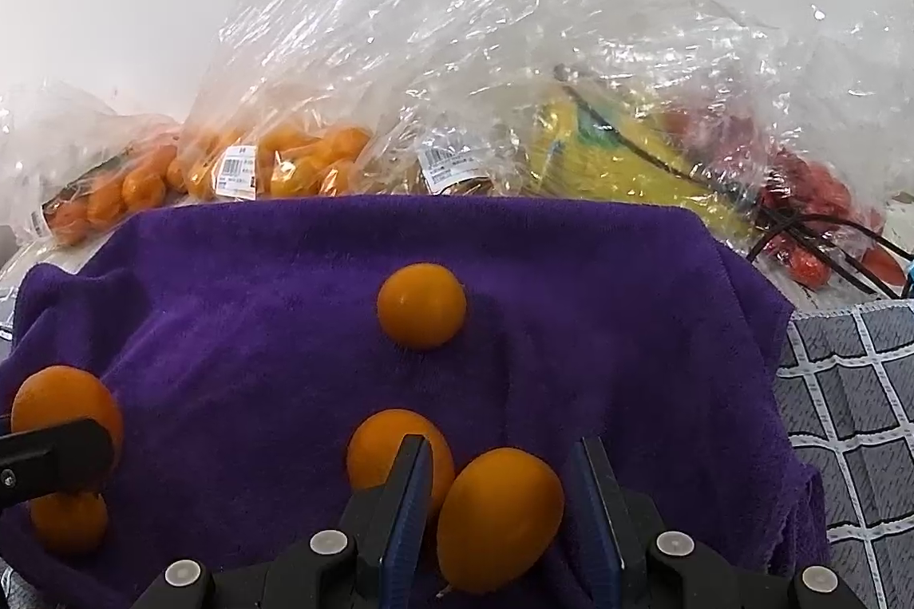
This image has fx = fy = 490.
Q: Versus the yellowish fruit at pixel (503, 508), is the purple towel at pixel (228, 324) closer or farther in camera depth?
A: farther
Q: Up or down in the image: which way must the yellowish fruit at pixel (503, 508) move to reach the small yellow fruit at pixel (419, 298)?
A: up
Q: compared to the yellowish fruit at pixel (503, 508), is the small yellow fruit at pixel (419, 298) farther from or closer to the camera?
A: farther
